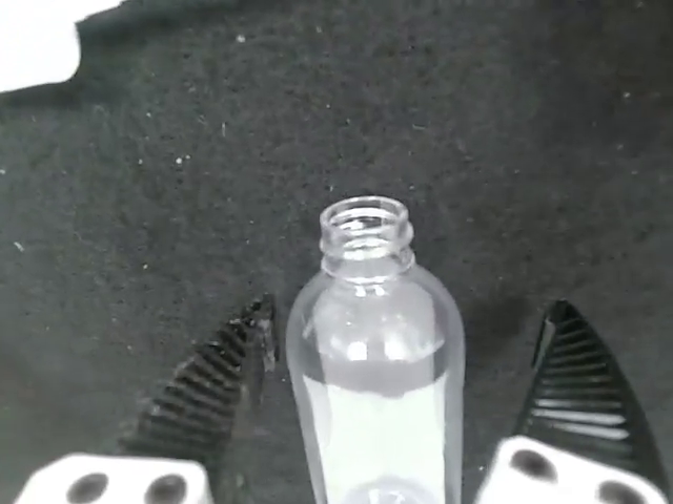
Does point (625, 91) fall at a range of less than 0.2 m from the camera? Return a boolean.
True

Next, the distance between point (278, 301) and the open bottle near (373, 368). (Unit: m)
0.038 m.

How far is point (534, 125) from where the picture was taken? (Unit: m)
0.110 m.

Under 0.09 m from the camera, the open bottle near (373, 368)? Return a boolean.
False

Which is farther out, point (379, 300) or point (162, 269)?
Point (162, 269).

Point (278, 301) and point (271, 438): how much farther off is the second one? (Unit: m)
0.026 m.

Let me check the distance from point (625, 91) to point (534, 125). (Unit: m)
0.020 m.

